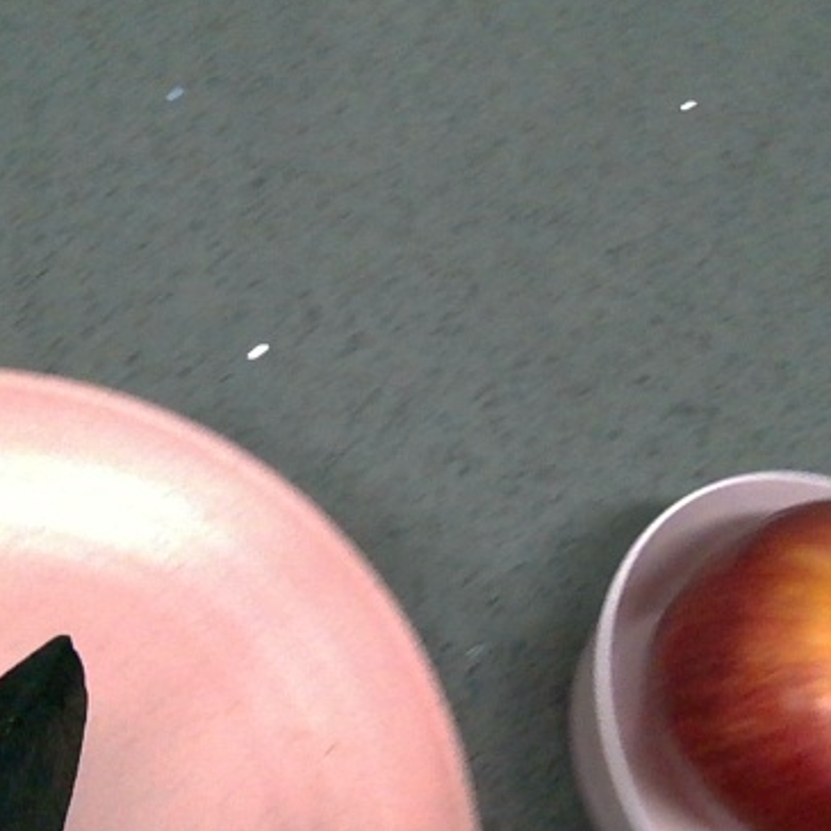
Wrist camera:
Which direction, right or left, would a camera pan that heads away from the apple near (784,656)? left
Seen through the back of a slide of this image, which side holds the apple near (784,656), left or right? left
